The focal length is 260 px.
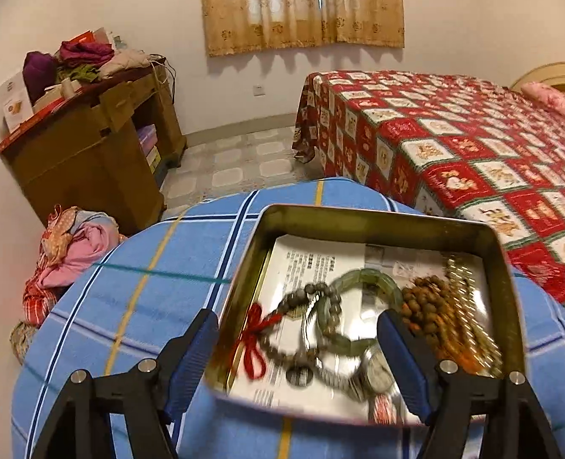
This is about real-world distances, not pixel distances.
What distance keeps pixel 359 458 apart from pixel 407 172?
0.435m

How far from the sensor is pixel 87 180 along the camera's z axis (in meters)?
0.836

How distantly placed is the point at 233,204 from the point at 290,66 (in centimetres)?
185.6

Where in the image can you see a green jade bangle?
[374,281]

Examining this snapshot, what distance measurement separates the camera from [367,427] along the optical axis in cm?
12.4

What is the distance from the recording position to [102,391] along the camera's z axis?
0.056 meters

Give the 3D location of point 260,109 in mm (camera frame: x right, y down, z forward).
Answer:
(-183, -955, 1914)

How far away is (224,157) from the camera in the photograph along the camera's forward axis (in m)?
1.739

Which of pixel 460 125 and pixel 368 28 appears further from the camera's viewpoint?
pixel 368 28

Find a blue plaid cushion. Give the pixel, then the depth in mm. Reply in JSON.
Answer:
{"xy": [133, 291], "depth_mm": 220}

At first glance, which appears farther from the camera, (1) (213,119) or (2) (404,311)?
(1) (213,119)

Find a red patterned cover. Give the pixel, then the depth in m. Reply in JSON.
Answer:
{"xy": [484, 152], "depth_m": 0.363}

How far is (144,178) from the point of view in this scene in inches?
44.50

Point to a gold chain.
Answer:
[467, 291]

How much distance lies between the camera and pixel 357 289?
0.197 meters

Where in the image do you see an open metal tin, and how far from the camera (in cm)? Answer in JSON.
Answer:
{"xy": [501, 266], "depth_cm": 14.7}

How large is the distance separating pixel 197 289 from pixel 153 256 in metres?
0.074

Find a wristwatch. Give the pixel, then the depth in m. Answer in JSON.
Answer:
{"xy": [374, 376], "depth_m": 0.136}

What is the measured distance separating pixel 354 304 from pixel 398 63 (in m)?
2.285

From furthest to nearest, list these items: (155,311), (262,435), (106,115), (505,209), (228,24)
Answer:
(228,24) → (106,115) → (505,209) → (155,311) → (262,435)

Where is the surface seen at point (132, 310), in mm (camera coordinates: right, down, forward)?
(-141, 73, 206)

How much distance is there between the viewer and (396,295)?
17.2 cm

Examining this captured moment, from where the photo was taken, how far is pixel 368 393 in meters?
0.138
